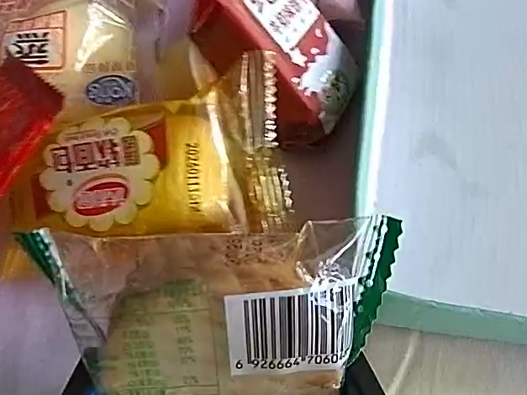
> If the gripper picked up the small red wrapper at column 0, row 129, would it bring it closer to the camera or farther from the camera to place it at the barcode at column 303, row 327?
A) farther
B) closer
B
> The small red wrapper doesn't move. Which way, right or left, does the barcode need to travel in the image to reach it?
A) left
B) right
A
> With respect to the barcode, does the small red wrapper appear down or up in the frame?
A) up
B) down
A
